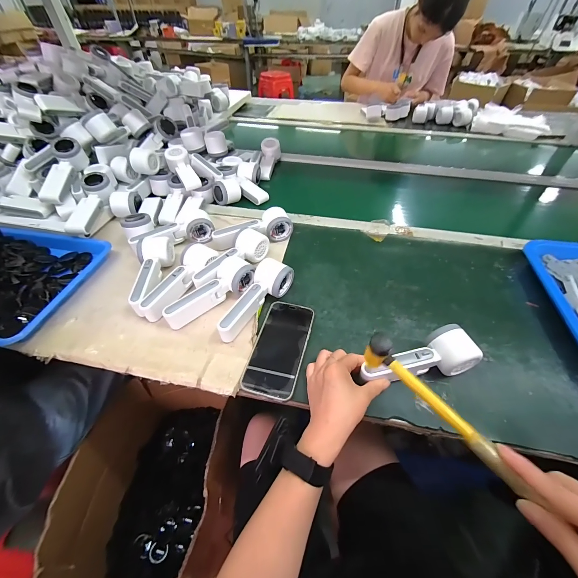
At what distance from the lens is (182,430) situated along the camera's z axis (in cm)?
87.7

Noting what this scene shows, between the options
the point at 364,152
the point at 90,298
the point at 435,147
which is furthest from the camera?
the point at 364,152

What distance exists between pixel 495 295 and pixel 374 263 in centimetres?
22.1

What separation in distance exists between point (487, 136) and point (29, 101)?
4.892 feet

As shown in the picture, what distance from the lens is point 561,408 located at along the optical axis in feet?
1.207

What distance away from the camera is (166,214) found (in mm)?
661

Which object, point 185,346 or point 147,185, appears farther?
point 147,185

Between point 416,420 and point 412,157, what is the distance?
154.1cm

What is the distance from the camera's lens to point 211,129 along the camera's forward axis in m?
0.819

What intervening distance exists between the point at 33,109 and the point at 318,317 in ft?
2.824

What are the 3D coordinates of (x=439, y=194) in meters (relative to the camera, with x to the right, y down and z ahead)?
(0.553, -0.347, 1.008)

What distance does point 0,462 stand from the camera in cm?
43.4

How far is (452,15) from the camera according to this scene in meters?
1.053

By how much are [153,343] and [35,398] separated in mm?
295

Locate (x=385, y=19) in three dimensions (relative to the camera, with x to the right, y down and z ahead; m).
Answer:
(0.433, -1.204, 1.225)

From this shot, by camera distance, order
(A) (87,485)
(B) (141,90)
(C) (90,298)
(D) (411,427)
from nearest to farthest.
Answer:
1. (D) (411,427)
2. (C) (90,298)
3. (A) (87,485)
4. (B) (141,90)

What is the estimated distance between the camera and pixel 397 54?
130.3cm

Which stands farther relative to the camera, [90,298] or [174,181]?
[174,181]

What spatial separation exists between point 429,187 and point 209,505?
115.4 cm

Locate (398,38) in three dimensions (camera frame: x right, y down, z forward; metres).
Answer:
(0.504, -1.157, 1.269)

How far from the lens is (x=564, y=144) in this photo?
3.340 ft

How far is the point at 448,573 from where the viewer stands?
1.219 ft

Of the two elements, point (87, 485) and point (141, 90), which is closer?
point (87, 485)
